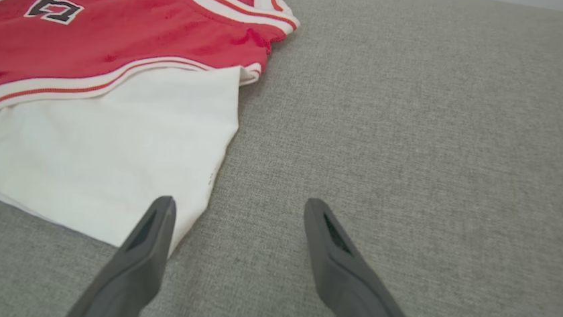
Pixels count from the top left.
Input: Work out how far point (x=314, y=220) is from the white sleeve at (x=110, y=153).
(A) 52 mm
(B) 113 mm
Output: B
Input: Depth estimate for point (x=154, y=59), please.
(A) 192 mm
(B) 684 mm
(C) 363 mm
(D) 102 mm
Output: A
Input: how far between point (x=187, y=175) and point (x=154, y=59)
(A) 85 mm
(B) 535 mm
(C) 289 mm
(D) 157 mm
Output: A
